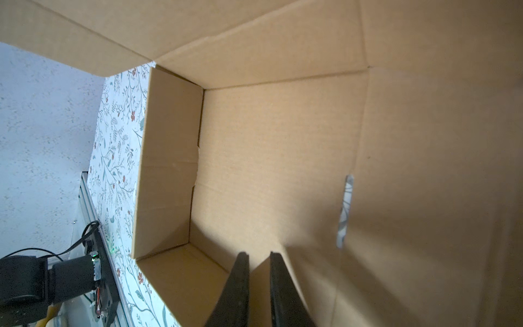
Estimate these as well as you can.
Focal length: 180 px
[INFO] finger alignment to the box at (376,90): Right 2.2 inches, then up 3.0 inches
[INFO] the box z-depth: 3.5 inches
